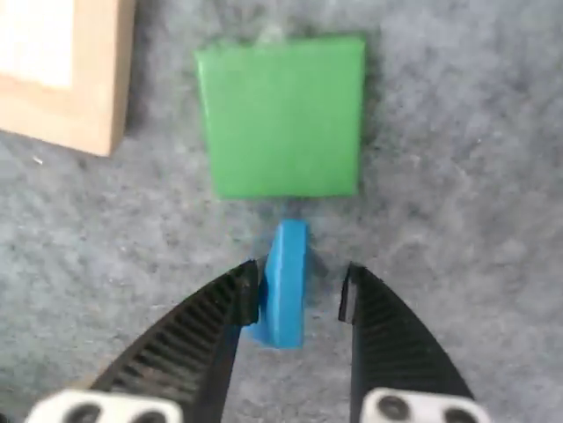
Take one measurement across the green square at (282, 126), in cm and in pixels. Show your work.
Physical size ≈ 4.1 cm
Edge pixels: (279, 43), (285, 196)
Apparent size = √((285 − 279)² + (196 − 43)²) = 153 px
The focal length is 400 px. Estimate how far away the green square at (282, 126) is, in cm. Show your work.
Distance = focal length × physical size ÷ apparent size = 400 × 4.1 ÷ 153 = 10.7 cm
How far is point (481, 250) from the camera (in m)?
0.130
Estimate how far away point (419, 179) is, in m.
0.120
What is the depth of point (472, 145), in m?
0.113
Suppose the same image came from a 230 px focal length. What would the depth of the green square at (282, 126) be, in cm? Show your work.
Distance = focal length × physical size ÷ apparent size = 230 × 4.1 ÷ 153 = 6.2 cm
